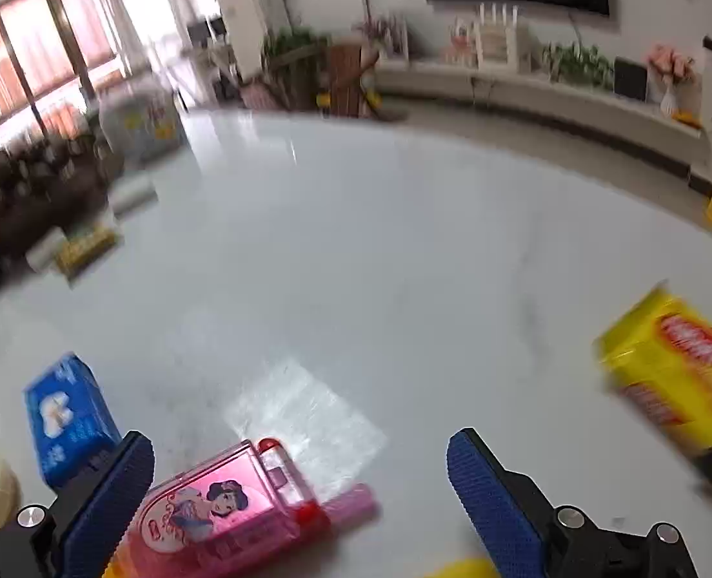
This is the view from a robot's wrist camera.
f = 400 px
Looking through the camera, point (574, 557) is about 55 mm away.
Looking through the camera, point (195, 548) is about 97 mm away.
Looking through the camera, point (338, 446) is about 151 mm away.
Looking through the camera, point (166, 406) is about 175 mm away.
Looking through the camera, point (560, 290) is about 202 mm away.
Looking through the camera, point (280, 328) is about 207 mm away.
